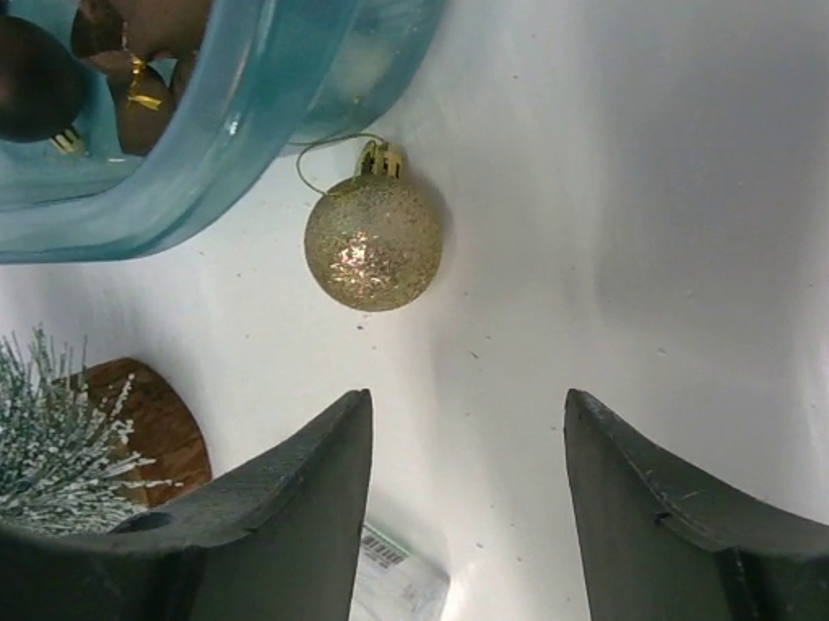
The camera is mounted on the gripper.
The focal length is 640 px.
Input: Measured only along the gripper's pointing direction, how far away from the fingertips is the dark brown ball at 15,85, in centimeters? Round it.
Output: 14 centimeters
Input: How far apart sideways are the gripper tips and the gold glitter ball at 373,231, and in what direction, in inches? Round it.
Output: 1 inch to the left
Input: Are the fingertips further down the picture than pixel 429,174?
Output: yes
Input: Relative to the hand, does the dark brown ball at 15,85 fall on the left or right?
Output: left
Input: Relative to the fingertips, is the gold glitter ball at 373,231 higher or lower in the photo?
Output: higher
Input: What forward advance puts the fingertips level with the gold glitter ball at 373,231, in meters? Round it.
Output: 0.04 meters
